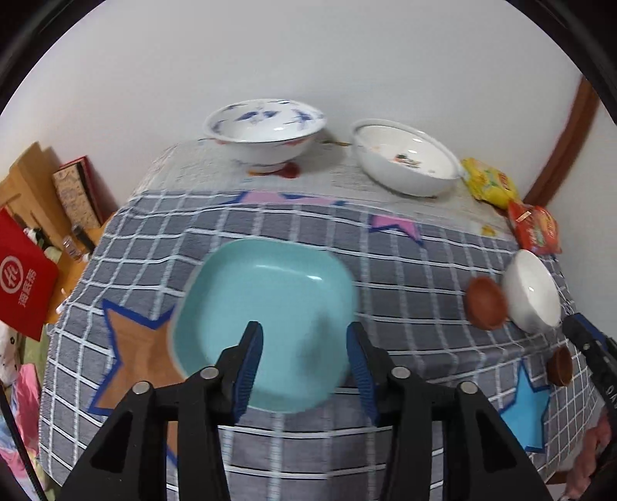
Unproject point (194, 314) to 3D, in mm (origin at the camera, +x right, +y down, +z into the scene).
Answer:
(-97, 41, 191)

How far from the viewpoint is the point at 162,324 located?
0.611ft

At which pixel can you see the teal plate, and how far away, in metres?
(266, 308), 0.210 metres

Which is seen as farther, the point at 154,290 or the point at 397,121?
the point at 397,121

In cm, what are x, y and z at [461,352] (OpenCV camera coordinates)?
(16.4, 8.8, 19.8)

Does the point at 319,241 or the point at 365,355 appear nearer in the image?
the point at 365,355

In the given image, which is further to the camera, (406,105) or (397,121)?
(397,121)

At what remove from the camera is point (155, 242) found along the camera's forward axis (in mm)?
245

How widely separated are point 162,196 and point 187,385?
0.32 metres

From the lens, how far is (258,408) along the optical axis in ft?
0.46

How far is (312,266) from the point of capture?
21.6 centimetres

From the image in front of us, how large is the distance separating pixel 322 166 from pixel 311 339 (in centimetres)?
28.4

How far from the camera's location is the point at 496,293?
0.23 m

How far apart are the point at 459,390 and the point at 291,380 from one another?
0.14 meters

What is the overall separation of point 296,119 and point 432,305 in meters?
0.35

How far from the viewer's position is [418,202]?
332 millimetres

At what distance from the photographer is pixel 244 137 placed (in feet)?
1.18

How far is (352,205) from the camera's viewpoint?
0.966 ft
